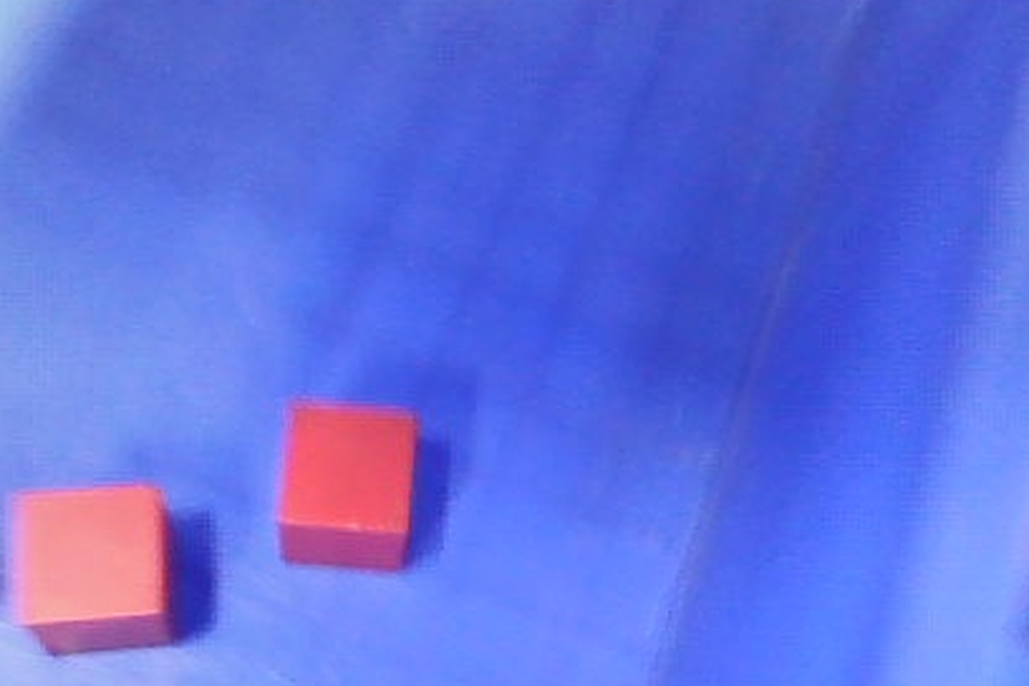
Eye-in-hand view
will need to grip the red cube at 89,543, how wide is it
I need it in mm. 40
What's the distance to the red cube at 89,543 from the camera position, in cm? 33.6
